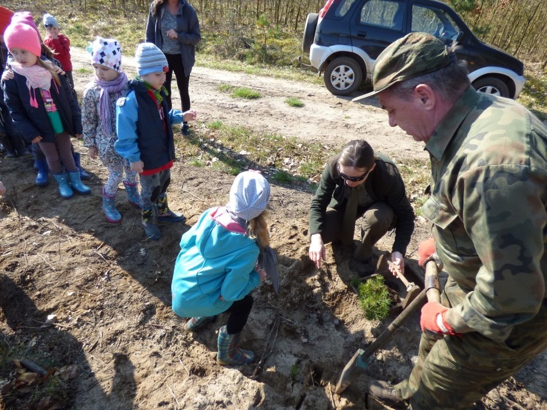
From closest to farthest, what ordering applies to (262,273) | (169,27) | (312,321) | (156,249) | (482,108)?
(482,108), (262,273), (312,321), (156,249), (169,27)

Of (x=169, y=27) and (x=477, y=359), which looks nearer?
(x=477, y=359)

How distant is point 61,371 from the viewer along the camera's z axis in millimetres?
2748

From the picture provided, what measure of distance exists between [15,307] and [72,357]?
85 cm

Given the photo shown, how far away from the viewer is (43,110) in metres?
3.84

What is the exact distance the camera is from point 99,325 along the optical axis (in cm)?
310

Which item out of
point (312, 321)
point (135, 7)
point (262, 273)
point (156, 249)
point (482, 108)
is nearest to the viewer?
point (482, 108)

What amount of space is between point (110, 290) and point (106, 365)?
75 cm

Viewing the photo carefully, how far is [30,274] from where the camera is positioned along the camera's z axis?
347 centimetres

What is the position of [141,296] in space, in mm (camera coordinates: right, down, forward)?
(-1234, 859, 3332)

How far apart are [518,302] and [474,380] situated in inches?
29.4

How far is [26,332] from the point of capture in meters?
3.05

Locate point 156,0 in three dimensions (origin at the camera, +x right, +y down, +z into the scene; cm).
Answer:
(-174, -306, 532)

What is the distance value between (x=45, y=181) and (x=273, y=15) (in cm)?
1263

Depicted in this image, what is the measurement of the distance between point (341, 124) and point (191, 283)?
559 cm

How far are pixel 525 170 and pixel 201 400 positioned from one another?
2.47m

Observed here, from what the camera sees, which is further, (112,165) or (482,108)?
(112,165)

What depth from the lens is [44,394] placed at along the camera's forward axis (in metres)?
2.54

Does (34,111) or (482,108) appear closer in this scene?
(482,108)

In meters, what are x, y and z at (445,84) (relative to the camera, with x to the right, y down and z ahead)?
(0.75, -0.53, 1.55)

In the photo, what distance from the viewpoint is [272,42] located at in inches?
490

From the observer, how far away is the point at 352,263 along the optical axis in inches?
143

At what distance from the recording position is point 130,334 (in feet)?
9.96
